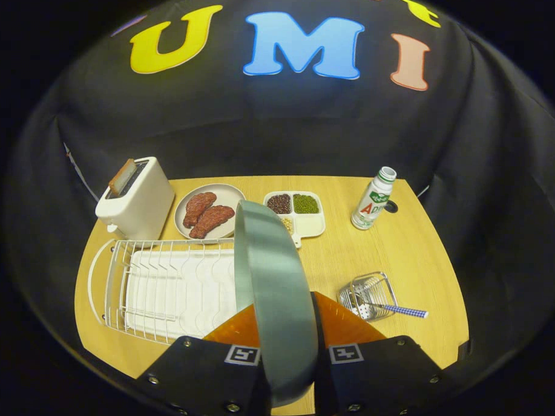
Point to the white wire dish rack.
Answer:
(159, 289)

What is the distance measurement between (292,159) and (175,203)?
424 mm

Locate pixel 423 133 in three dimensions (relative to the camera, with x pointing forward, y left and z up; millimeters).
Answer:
(572, -563, 354)

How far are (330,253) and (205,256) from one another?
28.1 centimetres

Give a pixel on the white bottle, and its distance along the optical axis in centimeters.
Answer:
(373, 199), 39.4 centimeters

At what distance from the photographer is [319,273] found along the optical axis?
0.400 metres

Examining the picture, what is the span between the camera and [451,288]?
0.325m

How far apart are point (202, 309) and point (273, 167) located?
570 millimetres

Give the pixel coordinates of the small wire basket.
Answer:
[367, 294]

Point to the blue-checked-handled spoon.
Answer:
(403, 309)

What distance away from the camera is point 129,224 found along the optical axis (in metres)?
0.338

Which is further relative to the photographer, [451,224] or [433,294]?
[451,224]

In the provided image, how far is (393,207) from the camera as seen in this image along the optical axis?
1.766 feet

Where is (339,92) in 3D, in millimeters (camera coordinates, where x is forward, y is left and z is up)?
(487, -177, 408)

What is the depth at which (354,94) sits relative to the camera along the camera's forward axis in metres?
0.487

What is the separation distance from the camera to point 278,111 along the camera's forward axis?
54.0 centimetres

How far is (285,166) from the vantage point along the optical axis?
0.713m

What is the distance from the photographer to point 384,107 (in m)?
0.513

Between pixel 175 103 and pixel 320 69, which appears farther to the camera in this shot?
pixel 175 103

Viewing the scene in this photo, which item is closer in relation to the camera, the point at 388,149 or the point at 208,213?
the point at 208,213

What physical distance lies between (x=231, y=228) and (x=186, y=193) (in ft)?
0.731

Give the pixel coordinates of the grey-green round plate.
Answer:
[274,294]
